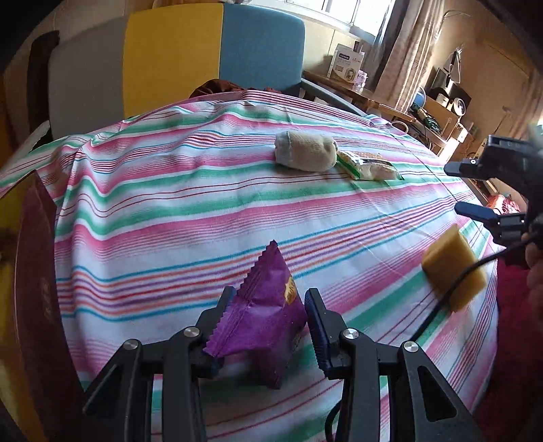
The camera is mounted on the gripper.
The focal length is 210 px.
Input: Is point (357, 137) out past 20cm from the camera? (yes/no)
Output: yes
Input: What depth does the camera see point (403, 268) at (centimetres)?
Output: approx. 17.1cm
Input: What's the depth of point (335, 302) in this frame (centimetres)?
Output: approx. 13.7cm
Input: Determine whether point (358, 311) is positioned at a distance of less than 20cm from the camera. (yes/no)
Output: yes
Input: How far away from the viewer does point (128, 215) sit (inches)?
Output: approx. 5.8in
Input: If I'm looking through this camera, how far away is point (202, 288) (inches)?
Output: approx. 4.9in
